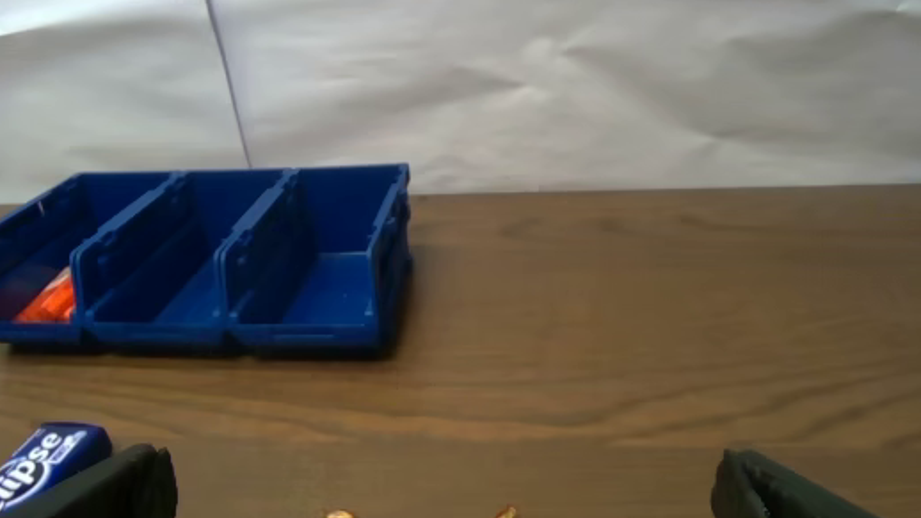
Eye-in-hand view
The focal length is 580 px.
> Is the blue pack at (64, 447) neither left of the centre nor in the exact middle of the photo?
no
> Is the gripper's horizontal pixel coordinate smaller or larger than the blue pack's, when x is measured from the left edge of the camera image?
larger
